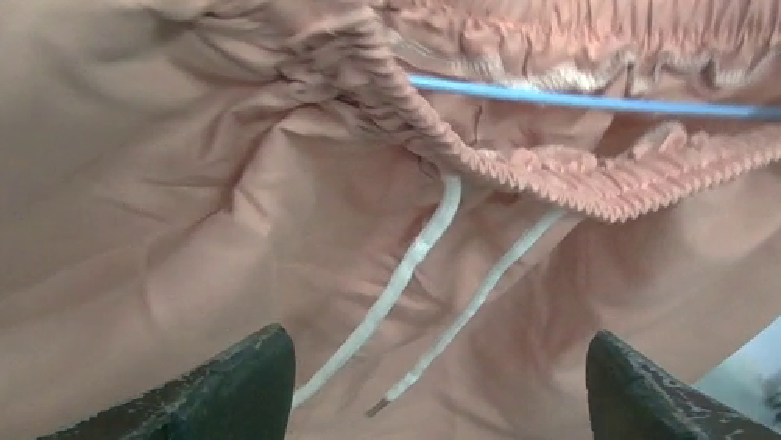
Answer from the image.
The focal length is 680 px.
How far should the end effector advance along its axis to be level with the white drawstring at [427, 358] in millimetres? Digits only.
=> 78
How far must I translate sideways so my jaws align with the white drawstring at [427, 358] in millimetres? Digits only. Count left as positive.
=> 12
